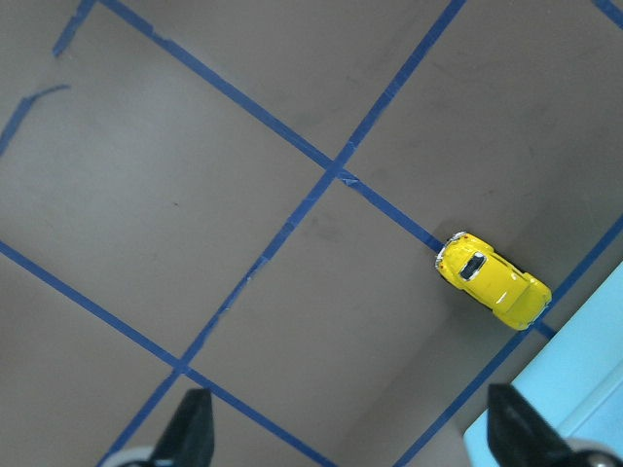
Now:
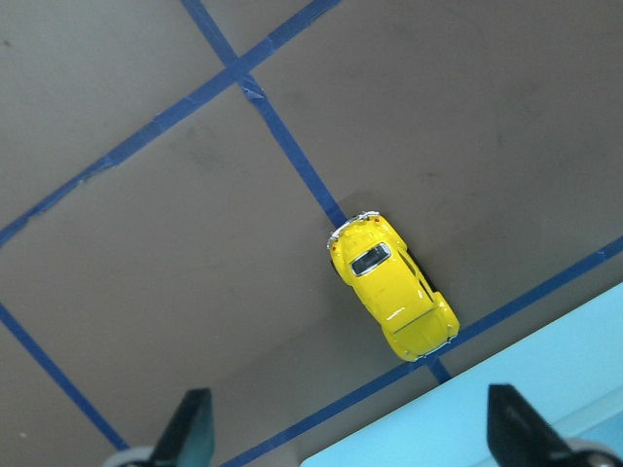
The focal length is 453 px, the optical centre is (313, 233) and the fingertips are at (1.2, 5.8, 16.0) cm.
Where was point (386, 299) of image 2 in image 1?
[493, 290]
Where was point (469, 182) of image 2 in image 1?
[520, 187]
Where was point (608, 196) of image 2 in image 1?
out of view
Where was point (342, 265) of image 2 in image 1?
[452, 276]
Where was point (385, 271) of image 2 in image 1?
[487, 271]
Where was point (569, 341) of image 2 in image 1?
out of view
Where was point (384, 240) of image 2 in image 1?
[476, 250]
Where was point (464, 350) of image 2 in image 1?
[559, 308]
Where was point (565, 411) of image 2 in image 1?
out of view
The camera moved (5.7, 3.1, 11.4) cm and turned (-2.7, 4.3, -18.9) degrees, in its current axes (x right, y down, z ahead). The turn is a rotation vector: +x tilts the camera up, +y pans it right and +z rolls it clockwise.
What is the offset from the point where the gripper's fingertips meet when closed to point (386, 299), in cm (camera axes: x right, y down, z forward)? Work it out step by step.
Same point in image 1: (493, 290)
Lens distortion: small
Corrected for the turn = (493, 290) rotated by (2.7, -4.3, 18.9) degrees = (431, 316)
Disparity in x = 431 - 386 = 45 px
Pixels from centre = 431 - 313 = 118 px
Depth = (focal length * move right - pixels from centre * move ahead) / disparity = (453 * 5.7 - 118 * 11.4) / 45 = (2582.1 - 1345.2) / 45 = 1236.9 / 45 = 27.5 cm
Right of the camera = (x - centre x) * depth / focal length = (386 - 313) * 27.5 / 453 = 4.4 cm
Down from the camera = (y - centre y) * depth / focal length = (299 - 233) * 27.5 / 453 = 4.0 cm
From the fingertips = (right, down, depth) - fingertips = (4.4, 4.0, 27.5) - (1.2, 5.8, 16.0) = (3.2, -1.8, 11.5) cm
Is that point where the fingertips would close? no
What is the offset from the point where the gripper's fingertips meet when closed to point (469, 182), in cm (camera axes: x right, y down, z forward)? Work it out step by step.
Same point in image 1: (520, 187)
Lens distortion: small
Corrected for the turn = (520, 187) rotated by (2.7, -4.3, 18.9) degrees = (488, 230)
Disparity in y = 230 - 182 = 48 px
Pixels from centre = 230 - 233 = -3 px
Depth = (focal length * move down - pixels from centre * move ahead) / disparity = (453 * 3.1 - (-3) * 11.4) / 48 = (1404.3 - (-34.2)) / 48 = 1438.5 / 48 = 30.0 cm
Right of the camera = (x - centre x) * depth / focal length = (469 - 313) * 30.0 / 453 = 10.3 cm
Down from the camera = (y - centre y) * depth / focal length = (182 - 233) * 30.0 / 453 = -3.4 cm
From the fingertips = (right, down, depth) - fingertips = (10.3, -3.4, 30.0) - (1.2, 5.8, 16.0) = (9.1, -9.2, 14.0) cm
Is that point where the fingertips would close? no
